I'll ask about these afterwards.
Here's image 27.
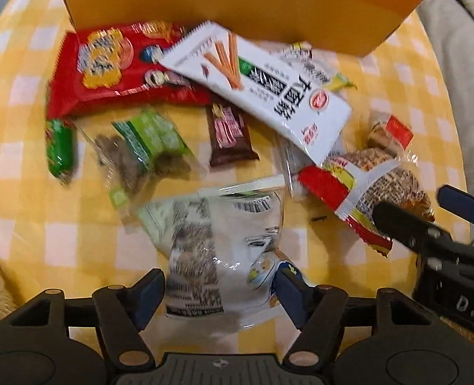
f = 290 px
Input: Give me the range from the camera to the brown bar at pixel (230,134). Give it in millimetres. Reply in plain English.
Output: The distance from the camera to the brown bar at pixel (230,134) comes out to 207 millimeters.
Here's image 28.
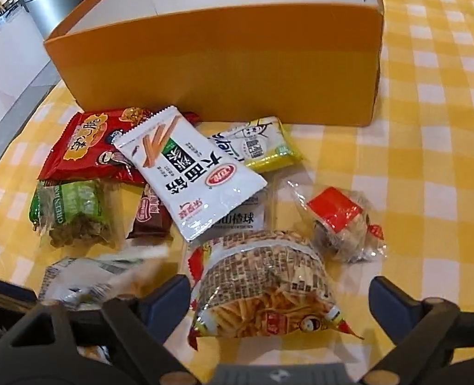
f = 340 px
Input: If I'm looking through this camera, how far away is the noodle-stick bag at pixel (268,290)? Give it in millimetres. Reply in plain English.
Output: The z-distance from the camera to the noodle-stick bag at pixel (268,290) is 161 millimeters.
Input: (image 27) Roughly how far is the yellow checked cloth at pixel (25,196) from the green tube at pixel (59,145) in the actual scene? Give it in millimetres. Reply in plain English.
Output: The Euclidean distance from the yellow checked cloth at pixel (25,196) to the green tube at pixel (59,145) measures 50 millimeters.
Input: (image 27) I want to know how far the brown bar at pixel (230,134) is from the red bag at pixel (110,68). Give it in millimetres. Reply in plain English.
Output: From the brown bar at pixel (230,134) to the red bag at pixel (110,68) it is 102 millimeters.
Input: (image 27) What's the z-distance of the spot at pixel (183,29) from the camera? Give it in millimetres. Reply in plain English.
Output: From the lens, the spot at pixel (183,29) is about 208 millimeters away.
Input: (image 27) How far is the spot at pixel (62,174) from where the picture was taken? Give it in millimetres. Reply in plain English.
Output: The spot at pixel (62,174) sits 176 millimeters from the camera.
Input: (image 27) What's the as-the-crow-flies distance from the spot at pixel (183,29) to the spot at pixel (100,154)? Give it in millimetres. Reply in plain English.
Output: The distance separating the spot at pixel (183,29) and the spot at pixel (100,154) is roughly 127 millimeters.
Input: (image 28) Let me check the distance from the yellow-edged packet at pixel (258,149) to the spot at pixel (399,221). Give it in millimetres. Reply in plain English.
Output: The spot at pixel (399,221) lies at a distance from the yellow-edged packet at pixel (258,149) of about 114 millimeters.
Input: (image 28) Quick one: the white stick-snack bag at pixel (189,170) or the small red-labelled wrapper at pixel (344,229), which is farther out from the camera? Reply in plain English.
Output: Ranking the small red-labelled wrapper at pixel (344,229) and the white stick-snack bag at pixel (189,170) by depth, the farther comes out as the white stick-snack bag.
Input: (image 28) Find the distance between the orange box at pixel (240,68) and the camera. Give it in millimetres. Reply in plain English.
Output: The camera sees the orange box at pixel (240,68) at a depth of 256 millimeters.
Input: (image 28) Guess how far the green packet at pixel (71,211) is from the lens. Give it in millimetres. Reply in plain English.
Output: The range from the camera to the green packet at pixel (71,211) is 244 millimeters.
